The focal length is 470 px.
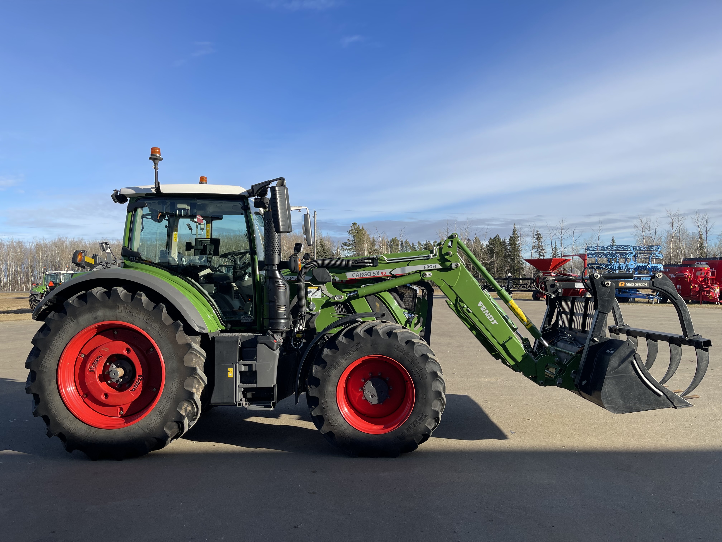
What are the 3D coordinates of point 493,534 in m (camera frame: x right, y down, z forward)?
(0.82, 1.63, 2.92)

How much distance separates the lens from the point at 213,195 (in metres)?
4.87

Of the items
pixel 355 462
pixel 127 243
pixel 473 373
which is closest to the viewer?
pixel 355 462

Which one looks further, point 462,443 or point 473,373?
point 473,373

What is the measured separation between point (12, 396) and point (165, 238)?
3787mm

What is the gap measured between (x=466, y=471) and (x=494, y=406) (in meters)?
2.17

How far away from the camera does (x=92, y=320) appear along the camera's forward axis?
14.1 ft

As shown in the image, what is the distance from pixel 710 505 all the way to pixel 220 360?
3.97 metres

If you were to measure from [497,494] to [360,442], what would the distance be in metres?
1.27

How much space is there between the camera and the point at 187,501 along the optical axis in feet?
11.1

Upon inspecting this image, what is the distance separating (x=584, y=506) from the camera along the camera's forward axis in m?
3.29

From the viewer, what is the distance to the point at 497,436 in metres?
4.79

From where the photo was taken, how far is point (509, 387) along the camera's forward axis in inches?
271

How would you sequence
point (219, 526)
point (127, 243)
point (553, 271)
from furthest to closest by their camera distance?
point (553, 271) > point (127, 243) > point (219, 526)

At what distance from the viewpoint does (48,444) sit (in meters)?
4.66

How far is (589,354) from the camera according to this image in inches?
174

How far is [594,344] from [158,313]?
406 cm

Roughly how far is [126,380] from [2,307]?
109 ft

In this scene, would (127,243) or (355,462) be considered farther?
(127,243)

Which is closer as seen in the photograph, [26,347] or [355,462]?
[355,462]

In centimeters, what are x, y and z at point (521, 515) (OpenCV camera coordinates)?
(108, 164, 316)

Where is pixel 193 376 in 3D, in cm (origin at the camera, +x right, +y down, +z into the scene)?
(-150, 94, 422)

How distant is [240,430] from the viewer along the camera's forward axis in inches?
201
